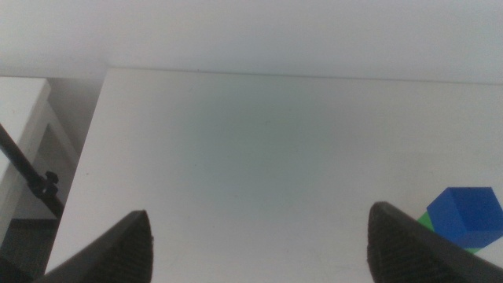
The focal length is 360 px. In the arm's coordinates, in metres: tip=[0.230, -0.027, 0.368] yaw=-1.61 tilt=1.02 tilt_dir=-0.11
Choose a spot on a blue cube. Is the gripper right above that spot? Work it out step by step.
Blue cube: at (465, 212)
Where the gripper would land: below the image
Offset right in the image ≈ 0.241 m
Offset up in the image ≈ 0.115 m
Image right, in the arm's axes = (cos(yaw), sin(yaw)) = (cos(-1.61), sin(-1.61)) = (-0.039, -0.999)
Image up, in the arm's axes = (-sin(yaw), cos(yaw)) = (0.999, -0.039)
Move = offset right · image right + offset up · image up = 0.241 · (-0.039, -0.999) + 0.115 · (0.999, -0.039) = (0.105, -0.245) m
Target = tip + move = (0.230, -0.027) + (0.105, -0.245) = (0.335, -0.272) m
Distance to move = √(0.105² + (-0.245)²) = 0.267 m
Lined up (within 0.02 m)? 0.267 ≥ 0.02, so no
